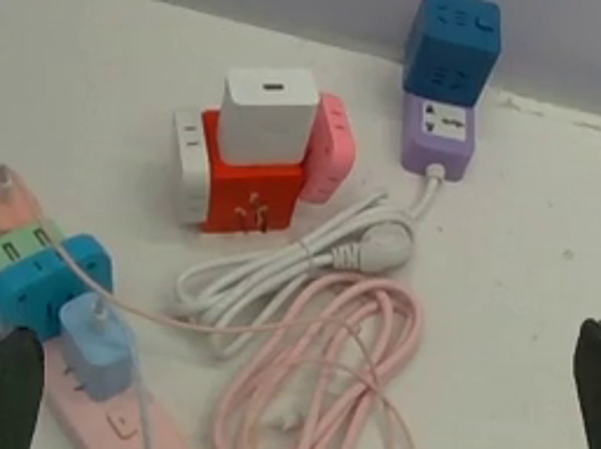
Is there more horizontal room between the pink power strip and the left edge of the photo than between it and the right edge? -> No.
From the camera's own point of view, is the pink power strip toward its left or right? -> Left.
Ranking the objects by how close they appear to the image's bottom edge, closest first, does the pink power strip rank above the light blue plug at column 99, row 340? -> Yes.
